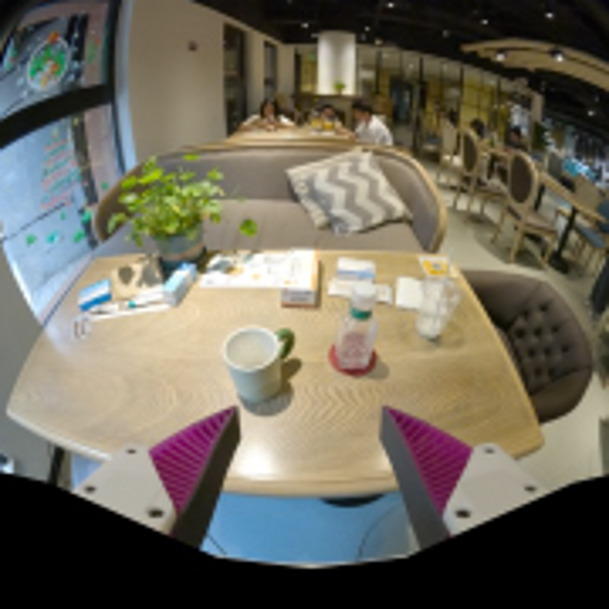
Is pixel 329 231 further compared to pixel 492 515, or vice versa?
pixel 329 231

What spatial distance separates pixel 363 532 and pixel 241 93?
5.076 metres

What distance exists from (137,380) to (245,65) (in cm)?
487.8

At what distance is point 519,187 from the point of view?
6.026 ft

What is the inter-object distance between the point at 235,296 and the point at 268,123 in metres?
2.786

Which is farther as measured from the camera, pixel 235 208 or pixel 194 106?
pixel 194 106

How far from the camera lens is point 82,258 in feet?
4.470

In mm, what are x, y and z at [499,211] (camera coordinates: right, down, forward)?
(2554, -1220, 3130)

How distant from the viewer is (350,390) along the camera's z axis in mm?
489

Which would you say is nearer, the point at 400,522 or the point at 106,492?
the point at 106,492

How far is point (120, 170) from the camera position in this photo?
5.337 feet

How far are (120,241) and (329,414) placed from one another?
1297mm

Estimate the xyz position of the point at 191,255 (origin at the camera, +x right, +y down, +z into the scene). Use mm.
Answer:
(-298, -128, 732)

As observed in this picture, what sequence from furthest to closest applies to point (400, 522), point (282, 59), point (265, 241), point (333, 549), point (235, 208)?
point (282, 59), point (235, 208), point (265, 241), point (400, 522), point (333, 549)

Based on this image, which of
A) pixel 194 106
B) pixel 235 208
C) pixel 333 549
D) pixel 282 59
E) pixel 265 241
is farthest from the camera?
pixel 282 59

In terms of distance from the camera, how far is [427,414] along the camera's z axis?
0.444 meters

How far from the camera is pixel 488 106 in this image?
4.341m

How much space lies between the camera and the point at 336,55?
3.706 meters

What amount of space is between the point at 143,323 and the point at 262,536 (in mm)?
704

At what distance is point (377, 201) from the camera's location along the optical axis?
4.428ft

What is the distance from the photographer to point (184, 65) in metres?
1.819

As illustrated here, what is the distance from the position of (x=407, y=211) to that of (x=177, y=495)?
1533mm

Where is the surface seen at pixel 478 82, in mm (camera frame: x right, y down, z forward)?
(3723, -4775, 4056)
